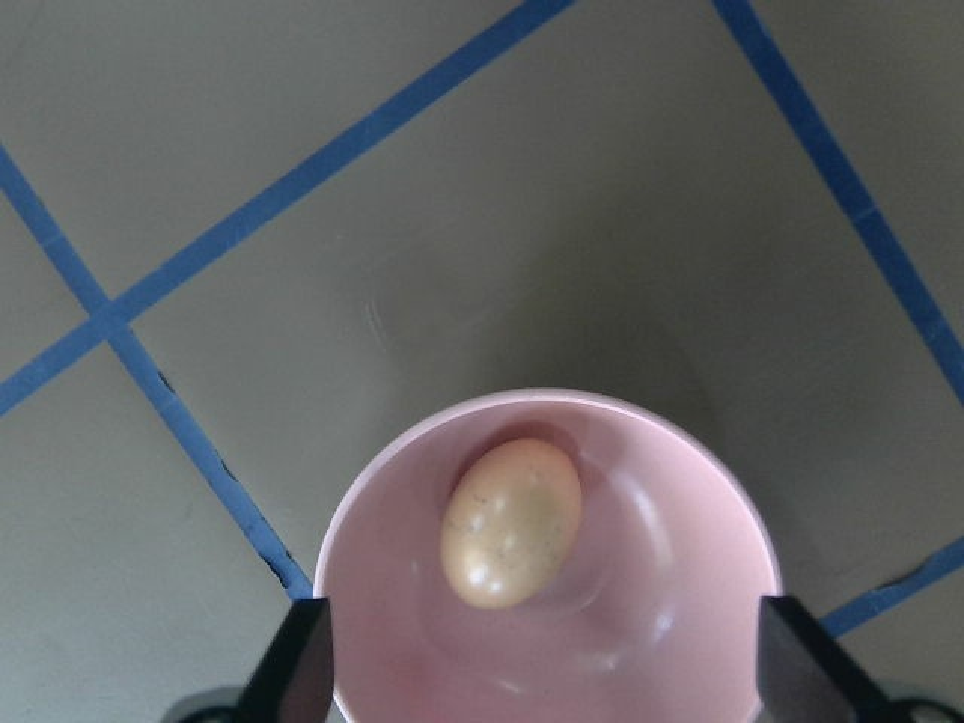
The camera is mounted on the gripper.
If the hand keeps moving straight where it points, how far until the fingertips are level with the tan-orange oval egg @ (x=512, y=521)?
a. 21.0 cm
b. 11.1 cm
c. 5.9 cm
c. 5.9 cm
